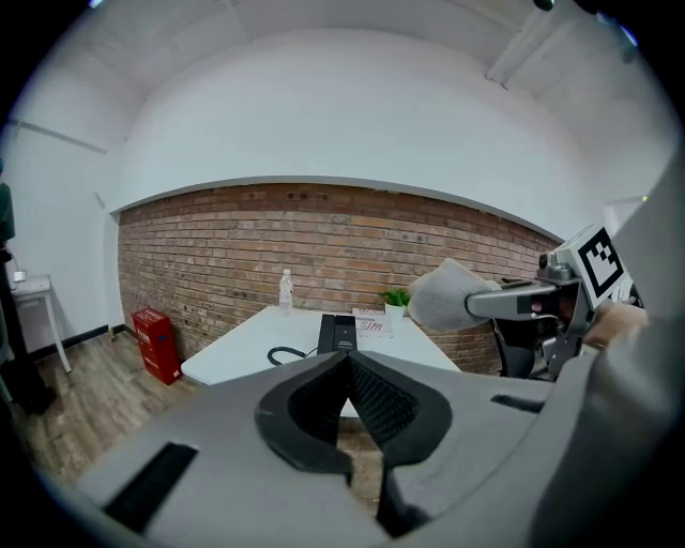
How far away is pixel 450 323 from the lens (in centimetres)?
19.5

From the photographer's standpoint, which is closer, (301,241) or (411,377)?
(411,377)

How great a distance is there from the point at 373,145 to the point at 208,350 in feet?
3.48

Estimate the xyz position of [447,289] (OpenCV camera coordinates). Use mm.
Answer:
(134, 21, 189)

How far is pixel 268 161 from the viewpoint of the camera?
668mm

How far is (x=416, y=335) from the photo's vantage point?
2.141ft

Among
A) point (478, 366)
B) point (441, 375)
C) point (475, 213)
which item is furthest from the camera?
point (478, 366)

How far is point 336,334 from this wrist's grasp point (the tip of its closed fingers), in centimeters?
41.4

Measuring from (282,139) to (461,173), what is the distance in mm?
946

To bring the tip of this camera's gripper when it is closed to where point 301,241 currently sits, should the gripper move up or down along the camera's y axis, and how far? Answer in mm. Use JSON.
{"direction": "up", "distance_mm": 227}

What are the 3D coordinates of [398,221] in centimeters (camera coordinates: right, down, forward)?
(29.3, -28.5, 83.1)

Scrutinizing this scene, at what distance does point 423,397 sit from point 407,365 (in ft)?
0.10

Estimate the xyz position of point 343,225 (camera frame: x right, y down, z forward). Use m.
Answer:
(-0.009, -0.256, 0.837)

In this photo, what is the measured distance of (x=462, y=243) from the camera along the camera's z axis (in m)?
0.84

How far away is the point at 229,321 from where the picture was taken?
895 millimetres

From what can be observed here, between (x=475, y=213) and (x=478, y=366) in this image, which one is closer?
(x=475, y=213)

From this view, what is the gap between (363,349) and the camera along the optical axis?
528mm

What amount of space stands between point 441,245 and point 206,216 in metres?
1.48

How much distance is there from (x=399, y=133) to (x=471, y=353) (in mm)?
1451

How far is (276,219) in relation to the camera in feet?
2.74

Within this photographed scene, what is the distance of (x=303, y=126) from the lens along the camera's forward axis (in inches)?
25.52

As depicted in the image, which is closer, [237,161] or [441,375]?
[441,375]

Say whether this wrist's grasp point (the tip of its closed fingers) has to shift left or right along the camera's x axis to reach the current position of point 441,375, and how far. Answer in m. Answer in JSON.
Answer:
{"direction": "right", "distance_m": 0.041}

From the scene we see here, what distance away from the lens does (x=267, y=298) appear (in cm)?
87.6

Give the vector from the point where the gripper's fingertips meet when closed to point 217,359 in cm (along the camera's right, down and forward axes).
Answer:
(-37.1, 19.3, 25.1)

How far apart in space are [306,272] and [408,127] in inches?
37.26

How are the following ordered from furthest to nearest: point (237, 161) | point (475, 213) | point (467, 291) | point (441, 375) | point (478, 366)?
point (478, 366), point (475, 213), point (237, 161), point (467, 291), point (441, 375)
